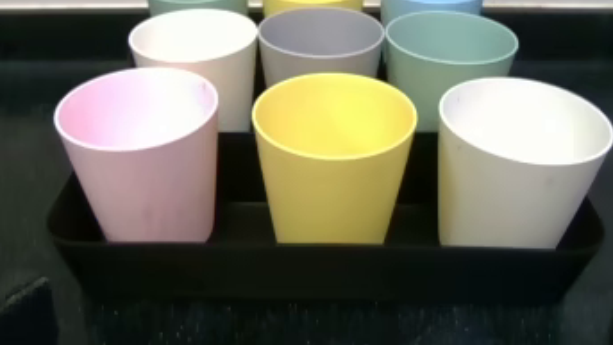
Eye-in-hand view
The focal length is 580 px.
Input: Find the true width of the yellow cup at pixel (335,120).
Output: 0.07 metres
